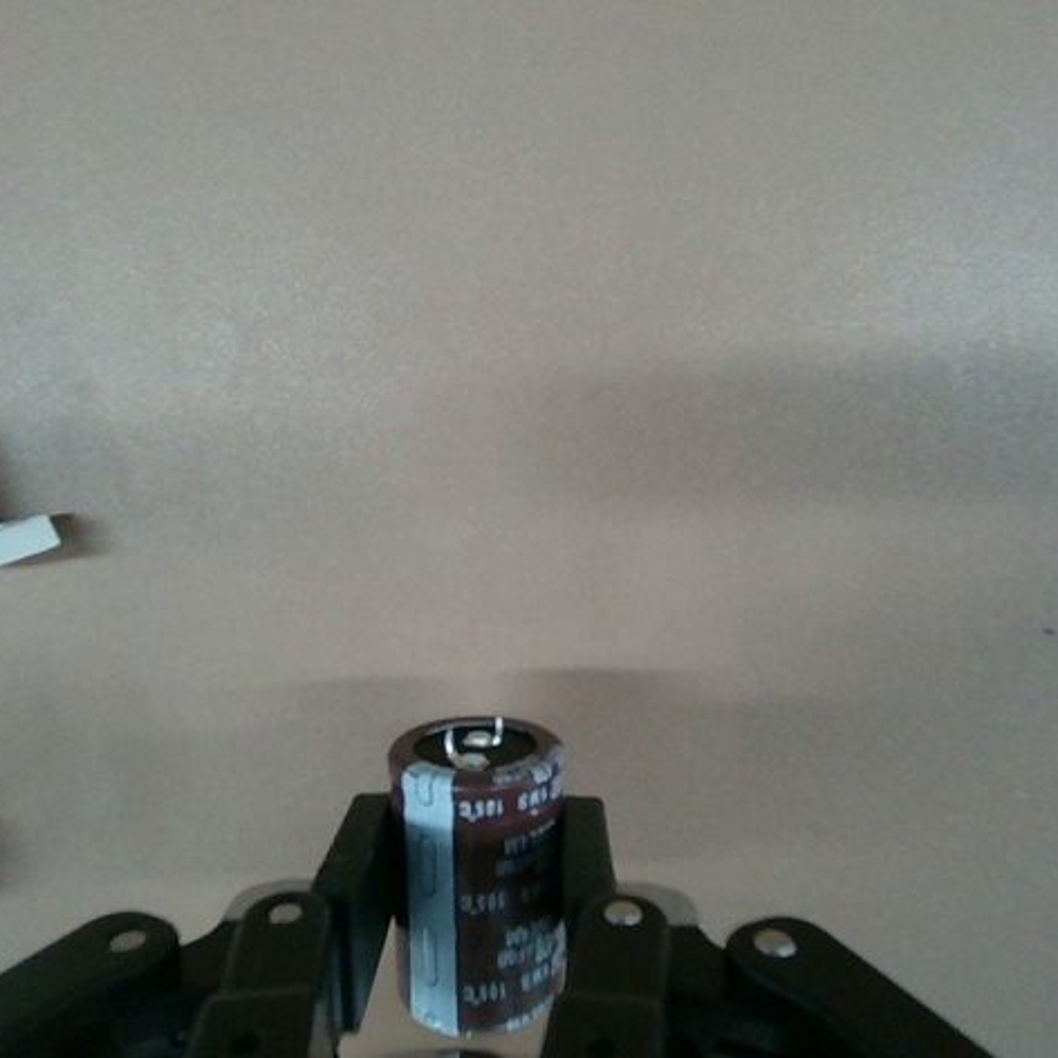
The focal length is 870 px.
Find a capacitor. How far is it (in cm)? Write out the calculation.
Pixel: (478, 864)
Opposite edges: (475, 718), (479, 1031)
Apparent size = √((479 − 475)² + (1031 − 718)²) = 313 px
Real size ≈ 5.3 cm
Distance = focal length × real size / apparent size = 870 × 5.3 / 313 = 14.7 cm
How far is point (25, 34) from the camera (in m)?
0.18
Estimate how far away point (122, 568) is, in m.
0.20
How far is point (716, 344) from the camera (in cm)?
18.8
